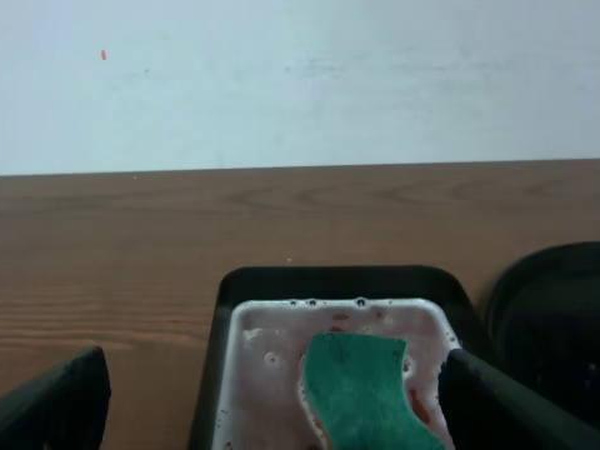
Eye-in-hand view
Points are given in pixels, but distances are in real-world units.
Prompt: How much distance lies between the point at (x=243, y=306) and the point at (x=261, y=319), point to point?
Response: ~21 millimetres.

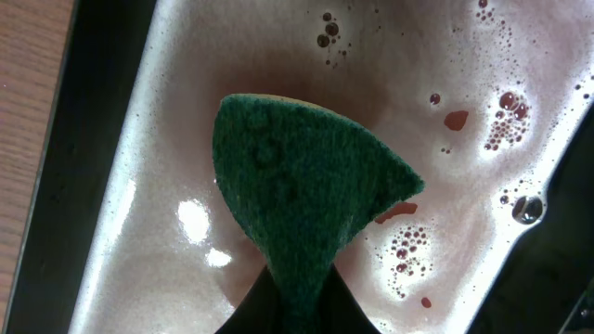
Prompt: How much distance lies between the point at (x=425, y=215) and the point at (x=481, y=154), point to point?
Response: ~35 millimetres.

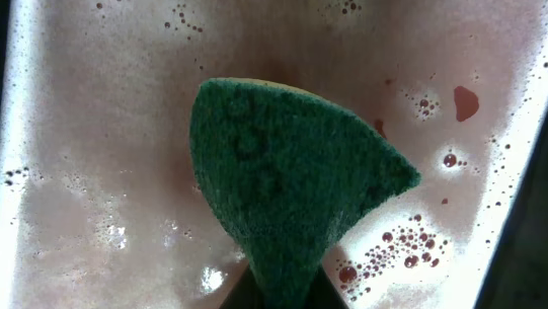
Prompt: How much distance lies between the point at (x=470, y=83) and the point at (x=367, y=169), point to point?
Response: ~59 millimetres.

